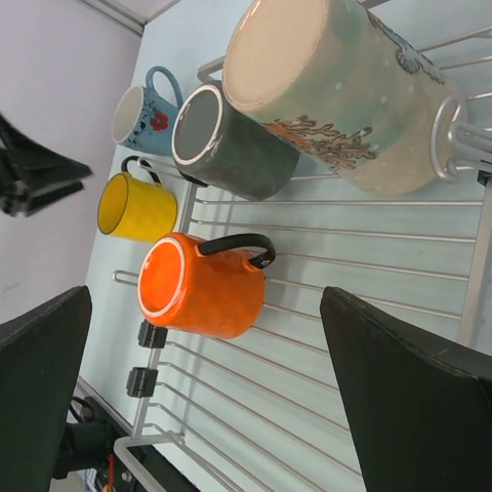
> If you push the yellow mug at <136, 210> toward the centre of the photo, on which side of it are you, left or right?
left
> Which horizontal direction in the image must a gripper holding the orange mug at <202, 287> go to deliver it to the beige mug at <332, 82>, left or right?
right
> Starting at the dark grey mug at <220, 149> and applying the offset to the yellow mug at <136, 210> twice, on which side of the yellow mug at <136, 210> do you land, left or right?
left
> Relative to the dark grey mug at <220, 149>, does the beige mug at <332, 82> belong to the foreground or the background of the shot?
the foreground
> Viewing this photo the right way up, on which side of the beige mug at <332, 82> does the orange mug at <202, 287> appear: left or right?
left
